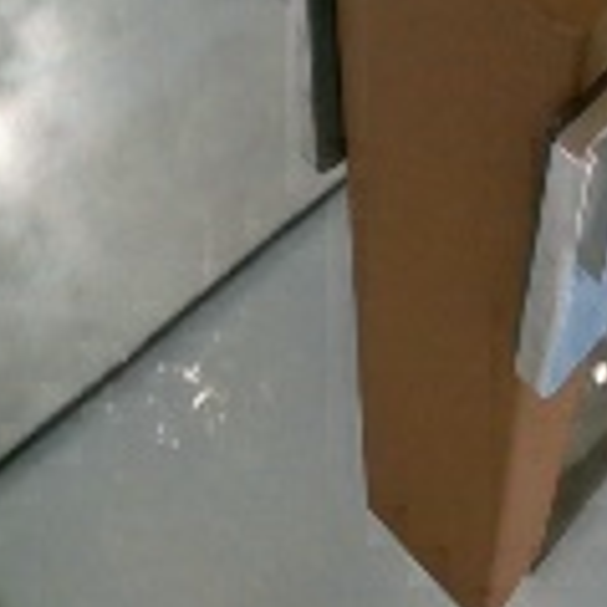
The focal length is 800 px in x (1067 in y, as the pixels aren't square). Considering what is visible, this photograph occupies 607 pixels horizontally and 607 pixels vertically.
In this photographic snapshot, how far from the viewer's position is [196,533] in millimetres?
419

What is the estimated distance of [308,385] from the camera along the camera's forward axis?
0.462m

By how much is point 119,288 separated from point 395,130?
1.130 ft

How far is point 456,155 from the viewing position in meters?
0.138

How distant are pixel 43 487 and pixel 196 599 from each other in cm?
10.0

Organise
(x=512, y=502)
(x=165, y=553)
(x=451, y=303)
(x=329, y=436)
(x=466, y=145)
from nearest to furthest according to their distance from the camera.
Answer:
(x=466, y=145) → (x=451, y=303) → (x=512, y=502) → (x=165, y=553) → (x=329, y=436)

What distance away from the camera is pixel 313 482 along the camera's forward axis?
1.408 feet

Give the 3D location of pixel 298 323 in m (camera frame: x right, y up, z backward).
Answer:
(-0.002, -0.010, -0.485)

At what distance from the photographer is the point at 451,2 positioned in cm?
12.2

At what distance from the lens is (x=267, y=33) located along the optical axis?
51.3 cm

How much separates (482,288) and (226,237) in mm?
358

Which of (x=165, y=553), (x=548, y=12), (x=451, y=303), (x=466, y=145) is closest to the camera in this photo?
(x=548, y=12)

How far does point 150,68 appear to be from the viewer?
0.483 metres

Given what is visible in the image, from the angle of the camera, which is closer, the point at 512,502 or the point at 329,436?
the point at 512,502

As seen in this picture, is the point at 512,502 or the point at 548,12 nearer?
the point at 548,12

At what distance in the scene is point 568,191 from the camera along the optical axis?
11.0cm

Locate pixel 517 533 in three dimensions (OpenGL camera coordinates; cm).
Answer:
(5.5, -4.4, -19.7)

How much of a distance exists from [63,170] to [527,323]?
373 millimetres

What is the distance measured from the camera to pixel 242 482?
0.432 metres

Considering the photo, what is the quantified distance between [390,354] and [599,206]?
0.082 metres

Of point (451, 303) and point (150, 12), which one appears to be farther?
point (150, 12)

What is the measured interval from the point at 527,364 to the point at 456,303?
0.91 inches

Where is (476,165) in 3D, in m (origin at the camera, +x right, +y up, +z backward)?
(0.030, 0.018, -0.136)
